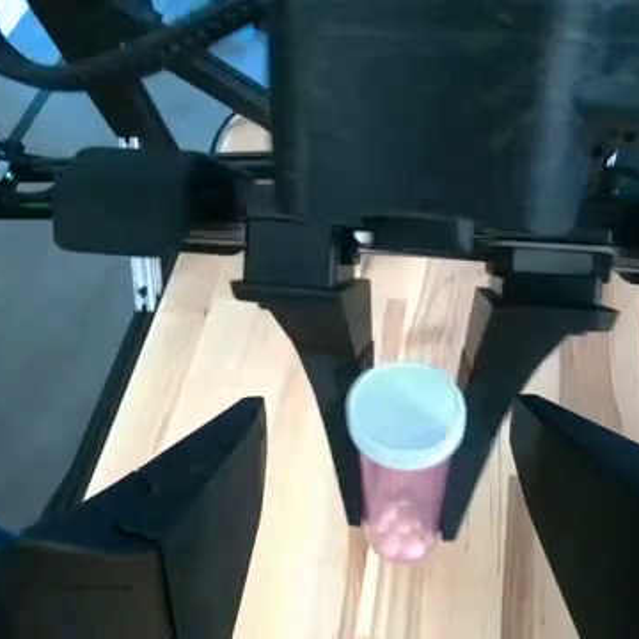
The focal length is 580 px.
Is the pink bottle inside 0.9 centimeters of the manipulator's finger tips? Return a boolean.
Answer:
false
